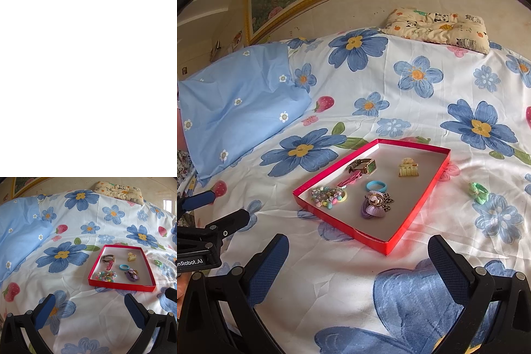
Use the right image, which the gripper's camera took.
Q1. What depth would a depth sensor at the camera report for the purple scrunchie at pixel (x=375, y=208)?
A1. 247 millimeters

Q2. For the log: distance between the spot at pixel (x=233, y=238) and the light blue pillow at pixel (x=240, y=109)?
A2. 677 millimeters

Q3. Is the spot at pixel (x=372, y=314) in excess of 68 millimeters from the lens? Write 1 for yes and 0 for no.
A3. 1

Q4. I'm trying to figure out if the green scrunchie at pixel (x=478, y=192) or the light blue pillow at pixel (x=240, y=109) is closer to the camera. Which?
A4. the green scrunchie

Q5. How far is the purple scrunchie at pixel (x=375, y=208) from the shallow red box at pixel (x=395, y=206)?
A5. 36 millimeters

Q6. dist the green scrunchie at pixel (x=478, y=192) to the spot at pixel (x=372, y=314)?
A6. 246 millimeters

